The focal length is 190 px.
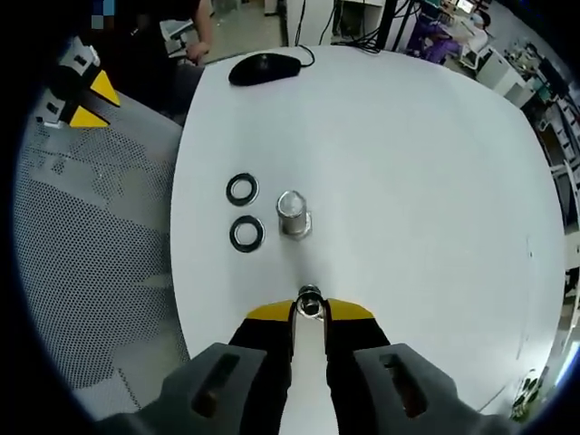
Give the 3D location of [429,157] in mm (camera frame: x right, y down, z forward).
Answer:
(162, -76, 193)

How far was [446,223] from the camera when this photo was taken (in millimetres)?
174

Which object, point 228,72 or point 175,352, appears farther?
point 228,72

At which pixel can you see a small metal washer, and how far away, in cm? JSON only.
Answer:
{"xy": [308, 303], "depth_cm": 11.8}

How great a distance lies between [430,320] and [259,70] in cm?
38.8

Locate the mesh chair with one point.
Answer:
(91,254)

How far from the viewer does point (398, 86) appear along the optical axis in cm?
22.5

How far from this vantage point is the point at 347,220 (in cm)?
17.9

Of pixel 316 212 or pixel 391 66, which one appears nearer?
pixel 316 212

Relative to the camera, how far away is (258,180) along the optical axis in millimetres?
191

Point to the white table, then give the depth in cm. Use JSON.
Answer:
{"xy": [408, 181], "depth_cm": 18.6}

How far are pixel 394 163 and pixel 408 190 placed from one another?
0.03 meters

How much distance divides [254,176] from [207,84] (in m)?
0.22

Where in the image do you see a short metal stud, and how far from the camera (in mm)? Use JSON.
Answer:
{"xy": [293, 215], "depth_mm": 113}

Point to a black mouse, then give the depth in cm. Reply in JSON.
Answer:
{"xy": [263, 68], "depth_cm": 21.3}

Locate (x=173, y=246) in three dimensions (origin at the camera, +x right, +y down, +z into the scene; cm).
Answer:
(-14.2, 3.3, 17.9)

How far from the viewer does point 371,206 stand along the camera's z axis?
0.18m

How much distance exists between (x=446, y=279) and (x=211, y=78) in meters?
0.46

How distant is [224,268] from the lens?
173 millimetres

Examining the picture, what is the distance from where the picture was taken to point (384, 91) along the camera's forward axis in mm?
221

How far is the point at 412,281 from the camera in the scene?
0.16m

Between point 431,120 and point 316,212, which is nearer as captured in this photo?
point 316,212
